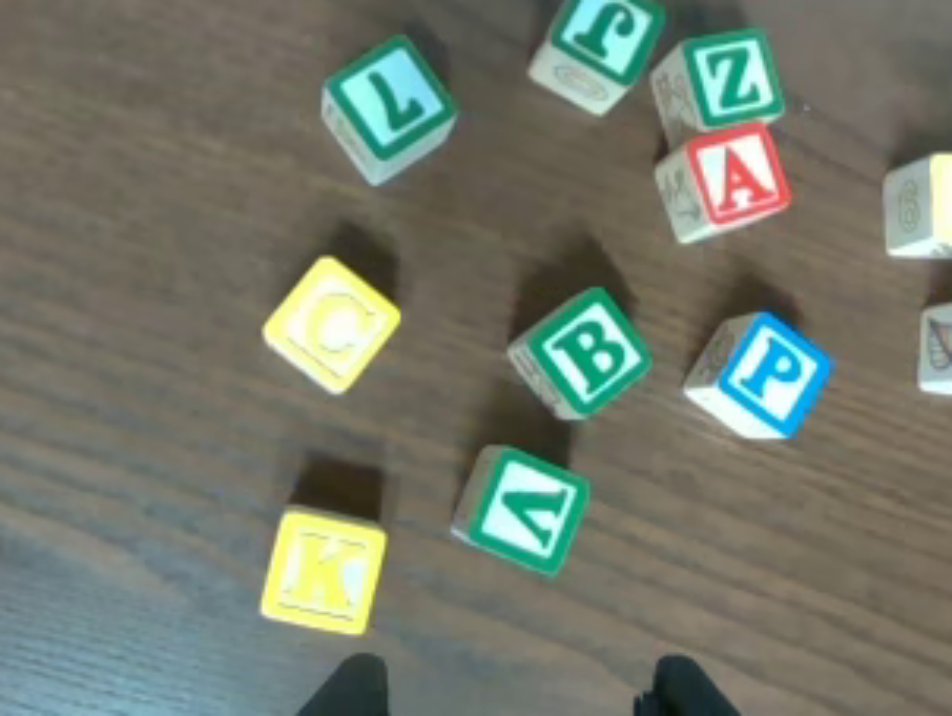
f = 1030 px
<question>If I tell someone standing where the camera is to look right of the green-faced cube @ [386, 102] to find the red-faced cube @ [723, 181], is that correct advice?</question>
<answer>yes</answer>
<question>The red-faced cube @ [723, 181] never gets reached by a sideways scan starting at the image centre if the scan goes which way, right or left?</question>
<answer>left</answer>
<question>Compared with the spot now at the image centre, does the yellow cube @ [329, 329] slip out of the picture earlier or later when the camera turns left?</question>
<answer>later</answer>
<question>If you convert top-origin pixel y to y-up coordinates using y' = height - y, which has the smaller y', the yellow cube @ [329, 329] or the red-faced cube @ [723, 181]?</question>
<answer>the yellow cube</answer>
